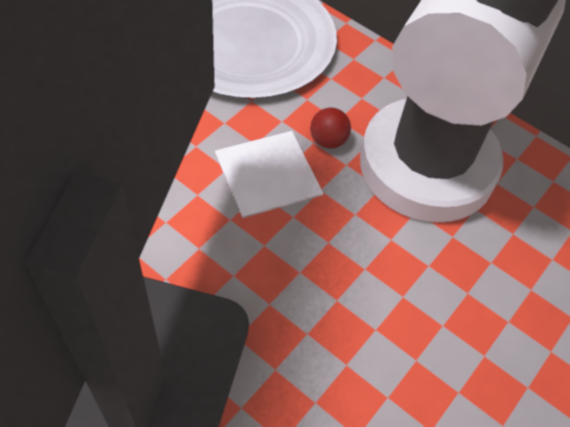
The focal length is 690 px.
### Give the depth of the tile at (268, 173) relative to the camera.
69.7 centimetres

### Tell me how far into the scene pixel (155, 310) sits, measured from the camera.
59.9 centimetres

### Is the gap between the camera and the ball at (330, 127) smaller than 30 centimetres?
no

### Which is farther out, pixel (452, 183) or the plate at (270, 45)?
the plate at (270, 45)

